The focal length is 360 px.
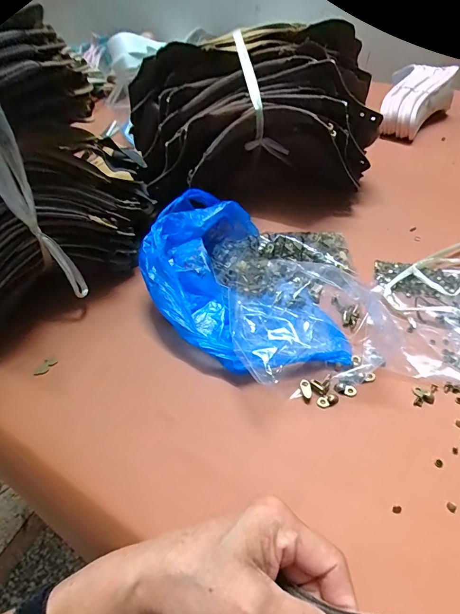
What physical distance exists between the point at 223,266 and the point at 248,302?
6.0cm

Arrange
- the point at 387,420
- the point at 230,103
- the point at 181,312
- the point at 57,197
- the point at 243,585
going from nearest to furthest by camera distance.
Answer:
the point at 243,585, the point at 387,420, the point at 181,312, the point at 57,197, the point at 230,103

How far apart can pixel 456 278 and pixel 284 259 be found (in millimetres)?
188

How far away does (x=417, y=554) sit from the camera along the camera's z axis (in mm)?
239

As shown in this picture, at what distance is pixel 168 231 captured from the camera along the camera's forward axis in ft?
1.31

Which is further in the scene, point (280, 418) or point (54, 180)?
point (54, 180)

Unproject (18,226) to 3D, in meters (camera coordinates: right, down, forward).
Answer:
(-0.202, -0.077, 0.347)

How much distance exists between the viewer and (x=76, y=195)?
16.29 inches

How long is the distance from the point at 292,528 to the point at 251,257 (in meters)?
0.30

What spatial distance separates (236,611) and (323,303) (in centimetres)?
28.2

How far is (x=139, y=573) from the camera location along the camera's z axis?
188 millimetres

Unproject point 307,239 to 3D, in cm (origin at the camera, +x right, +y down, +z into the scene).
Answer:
(9.2, -8.0, 43.4)

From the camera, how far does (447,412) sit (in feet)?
0.98

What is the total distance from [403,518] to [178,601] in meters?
0.16

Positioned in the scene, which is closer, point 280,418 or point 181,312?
point 280,418

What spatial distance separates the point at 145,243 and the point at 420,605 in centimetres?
35.9

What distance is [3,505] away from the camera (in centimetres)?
106.4

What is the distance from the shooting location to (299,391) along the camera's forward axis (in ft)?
1.04

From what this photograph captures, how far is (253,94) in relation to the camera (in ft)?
1.47

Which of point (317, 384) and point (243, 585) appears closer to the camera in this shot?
point (243, 585)

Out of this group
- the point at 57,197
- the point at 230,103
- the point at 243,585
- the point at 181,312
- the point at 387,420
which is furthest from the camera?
the point at 230,103

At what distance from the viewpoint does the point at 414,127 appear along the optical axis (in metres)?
0.62

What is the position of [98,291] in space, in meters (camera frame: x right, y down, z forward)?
(-0.158, -0.019, 0.437)
